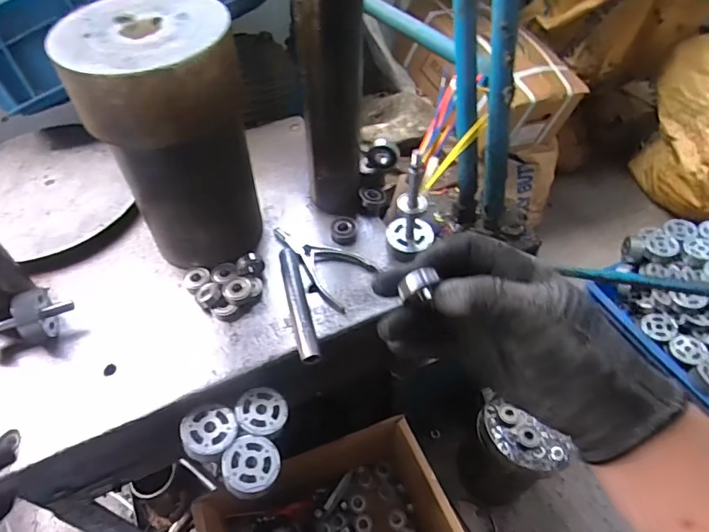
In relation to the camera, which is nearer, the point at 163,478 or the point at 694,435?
the point at 694,435

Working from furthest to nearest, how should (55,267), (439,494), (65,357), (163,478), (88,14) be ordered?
(163,478) > (439,494) > (55,267) > (65,357) > (88,14)

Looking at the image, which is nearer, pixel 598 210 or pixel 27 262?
pixel 27 262

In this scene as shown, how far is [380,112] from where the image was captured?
0.95 m

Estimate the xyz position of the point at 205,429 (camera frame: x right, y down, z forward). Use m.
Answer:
(-0.144, 0.157, 0.455)

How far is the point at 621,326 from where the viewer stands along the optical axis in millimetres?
902

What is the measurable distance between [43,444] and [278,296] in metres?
0.26

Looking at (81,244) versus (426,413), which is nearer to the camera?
(81,244)

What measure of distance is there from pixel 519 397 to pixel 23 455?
423mm

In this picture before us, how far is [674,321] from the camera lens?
86.5cm

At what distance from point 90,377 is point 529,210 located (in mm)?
971

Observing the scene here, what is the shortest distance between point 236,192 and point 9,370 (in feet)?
0.97

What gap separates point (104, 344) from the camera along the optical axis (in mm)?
501

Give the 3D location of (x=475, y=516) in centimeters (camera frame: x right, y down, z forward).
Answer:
(19.9, 41.3, 80.6)

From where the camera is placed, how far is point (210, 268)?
539 millimetres

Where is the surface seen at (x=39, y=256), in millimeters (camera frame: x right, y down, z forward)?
(-370, -11, 542)

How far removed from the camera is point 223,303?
1.675 feet

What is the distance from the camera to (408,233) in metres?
0.56

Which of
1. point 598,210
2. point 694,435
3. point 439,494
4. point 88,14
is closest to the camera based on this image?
point 694,435

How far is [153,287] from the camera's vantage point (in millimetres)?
545

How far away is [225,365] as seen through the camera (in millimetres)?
474

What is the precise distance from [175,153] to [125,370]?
0.753 ft

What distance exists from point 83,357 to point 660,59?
50.16 inches
